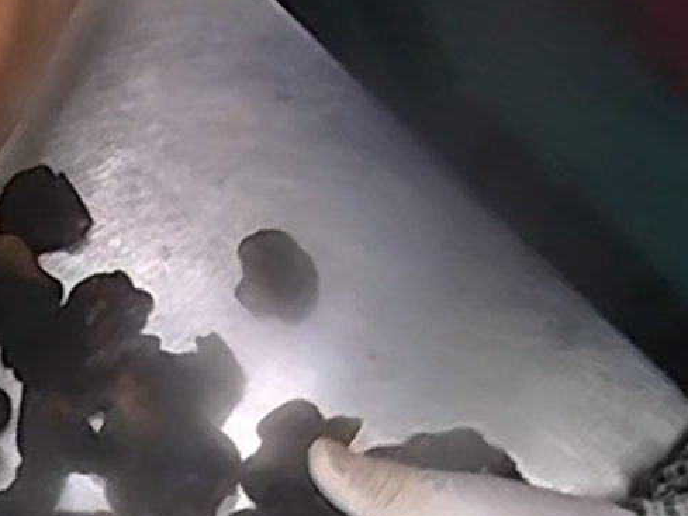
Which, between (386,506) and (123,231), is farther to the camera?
(123,231)

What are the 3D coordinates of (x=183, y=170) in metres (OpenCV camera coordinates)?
(-0.061, -0.033, 0.385)

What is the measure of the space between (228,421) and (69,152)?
11.9cm

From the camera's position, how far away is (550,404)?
1.200ft

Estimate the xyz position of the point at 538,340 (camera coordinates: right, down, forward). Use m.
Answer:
(0.069, 0.030, 0.373)

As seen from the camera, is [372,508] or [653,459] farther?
[653,459]

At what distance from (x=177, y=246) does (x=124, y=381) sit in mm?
66

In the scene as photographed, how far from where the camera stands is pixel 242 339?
366 mm

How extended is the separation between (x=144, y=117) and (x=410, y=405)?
0.15 m

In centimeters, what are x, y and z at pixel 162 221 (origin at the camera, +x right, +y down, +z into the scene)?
(-6.8, -1.4, 38.0)

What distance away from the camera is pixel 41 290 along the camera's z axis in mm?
368

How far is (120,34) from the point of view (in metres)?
0.40

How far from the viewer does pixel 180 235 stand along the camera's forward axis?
1.240 ft

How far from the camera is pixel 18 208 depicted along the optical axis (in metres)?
0.38

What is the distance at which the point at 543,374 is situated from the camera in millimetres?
369

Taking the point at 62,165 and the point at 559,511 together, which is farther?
the point at 62,165

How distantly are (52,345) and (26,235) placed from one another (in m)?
0.04

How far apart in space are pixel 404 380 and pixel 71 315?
4.82 inches

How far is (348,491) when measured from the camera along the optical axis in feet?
0.97

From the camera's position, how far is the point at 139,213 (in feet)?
1.25

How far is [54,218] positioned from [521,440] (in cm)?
18.7
